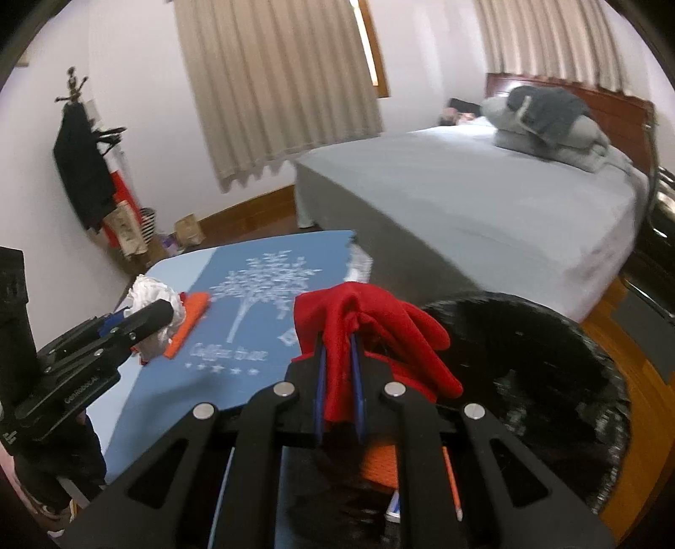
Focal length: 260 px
Q: Range to the point at (232, 191)?
A: 7 feet
Q: How much further from the lens than the black bin located at (527, 380) is the point at (467, 213)?
A: 1 foot
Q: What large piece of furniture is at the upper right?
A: A bed
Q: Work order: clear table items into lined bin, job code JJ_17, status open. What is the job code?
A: The job code is JJ_17.
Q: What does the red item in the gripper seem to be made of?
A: It seems to be made of soft fabric.
Q: How far away does the point at (362, 164) sit from the point where this was shot?
A: 4 feet
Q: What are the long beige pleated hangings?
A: Curtains
